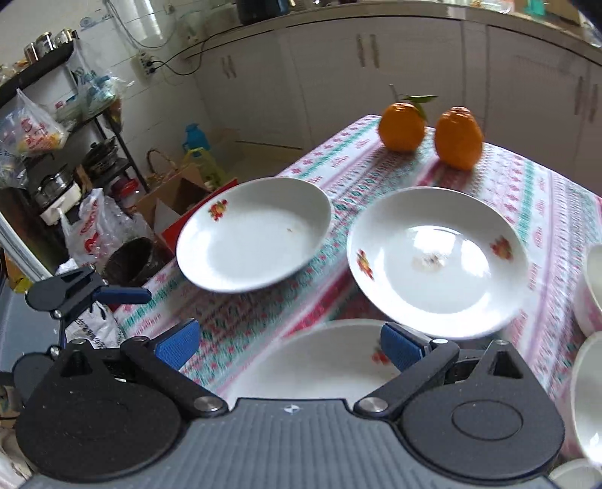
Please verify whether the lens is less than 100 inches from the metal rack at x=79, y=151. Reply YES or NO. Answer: YES
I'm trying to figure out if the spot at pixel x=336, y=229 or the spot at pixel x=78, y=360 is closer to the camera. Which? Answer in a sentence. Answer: It's the spot at pixel x=78, y=360.
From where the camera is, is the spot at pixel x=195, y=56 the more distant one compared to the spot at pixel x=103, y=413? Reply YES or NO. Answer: YES
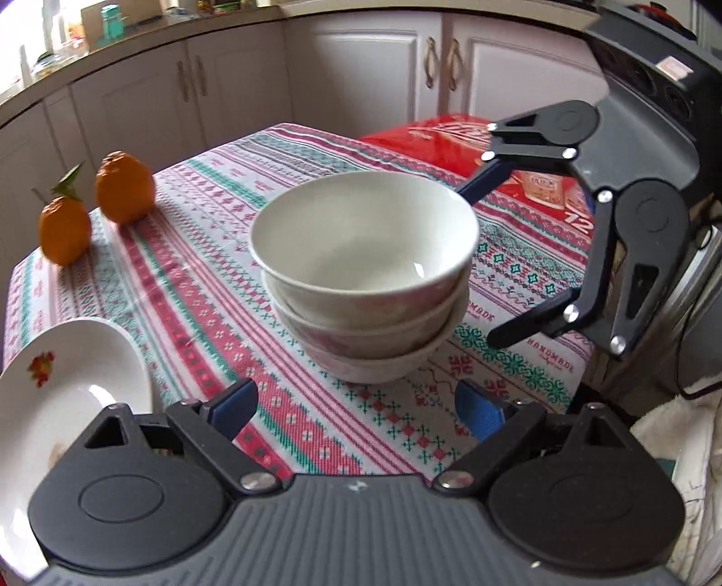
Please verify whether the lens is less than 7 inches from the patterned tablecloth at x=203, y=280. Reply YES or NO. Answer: NO
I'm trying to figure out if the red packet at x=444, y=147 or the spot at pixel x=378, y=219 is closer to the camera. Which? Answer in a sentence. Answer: It's the spot at pixel x=378, y=219.
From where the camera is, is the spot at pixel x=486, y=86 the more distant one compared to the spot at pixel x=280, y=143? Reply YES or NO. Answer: YES
